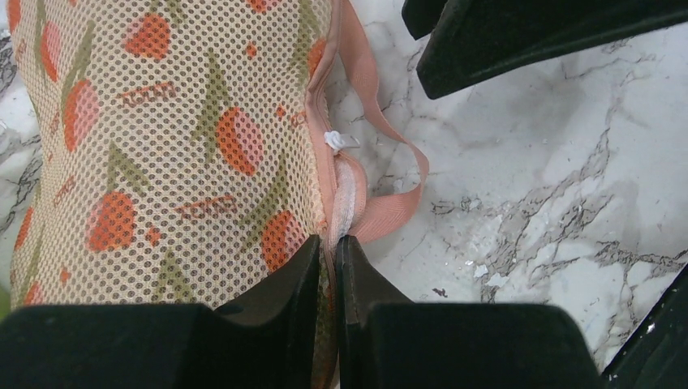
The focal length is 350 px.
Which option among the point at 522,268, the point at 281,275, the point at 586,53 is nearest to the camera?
the point at 281,275

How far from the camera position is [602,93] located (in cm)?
21.6

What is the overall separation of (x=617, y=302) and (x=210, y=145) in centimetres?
22.9

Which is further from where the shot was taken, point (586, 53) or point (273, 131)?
point (586, 53)

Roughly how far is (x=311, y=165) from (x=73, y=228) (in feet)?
0.30

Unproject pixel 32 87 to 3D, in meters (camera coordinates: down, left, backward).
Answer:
(-0.056, 0.156, -0.173)

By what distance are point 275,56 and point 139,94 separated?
6.1 centimetres

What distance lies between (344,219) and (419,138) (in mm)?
92

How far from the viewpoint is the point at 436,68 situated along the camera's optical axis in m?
0.11

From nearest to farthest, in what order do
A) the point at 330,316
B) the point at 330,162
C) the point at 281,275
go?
the point at 281,275 < the point at 330,316 < the point at 330,162

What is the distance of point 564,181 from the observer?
8.11 inches

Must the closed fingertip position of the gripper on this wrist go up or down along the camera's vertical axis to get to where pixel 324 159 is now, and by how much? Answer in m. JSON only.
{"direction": "up", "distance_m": 0.036}

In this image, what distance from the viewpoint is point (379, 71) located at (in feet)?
0.71

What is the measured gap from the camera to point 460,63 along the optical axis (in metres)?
0.10

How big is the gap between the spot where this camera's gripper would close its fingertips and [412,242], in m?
0.07

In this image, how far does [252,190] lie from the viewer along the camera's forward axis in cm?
14.7

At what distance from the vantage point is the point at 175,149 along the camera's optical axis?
0.14 metres

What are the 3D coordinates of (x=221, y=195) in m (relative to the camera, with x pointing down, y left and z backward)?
(-0.001, 0.050, -0.139)

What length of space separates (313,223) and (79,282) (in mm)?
86

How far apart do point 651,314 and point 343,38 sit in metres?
0.23

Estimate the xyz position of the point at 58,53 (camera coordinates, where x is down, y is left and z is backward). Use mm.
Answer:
(-64, 126, -152)

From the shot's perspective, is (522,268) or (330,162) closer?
(330,162)

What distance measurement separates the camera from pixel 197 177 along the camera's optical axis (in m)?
0.14

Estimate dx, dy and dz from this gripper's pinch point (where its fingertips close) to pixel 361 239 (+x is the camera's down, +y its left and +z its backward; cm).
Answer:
(-0.1, -1.3, -0.3)

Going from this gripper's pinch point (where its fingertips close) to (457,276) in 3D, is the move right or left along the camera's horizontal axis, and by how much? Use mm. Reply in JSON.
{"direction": "right", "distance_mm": 69}

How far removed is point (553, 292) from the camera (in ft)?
0.64

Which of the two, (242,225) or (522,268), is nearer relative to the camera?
(242,225)
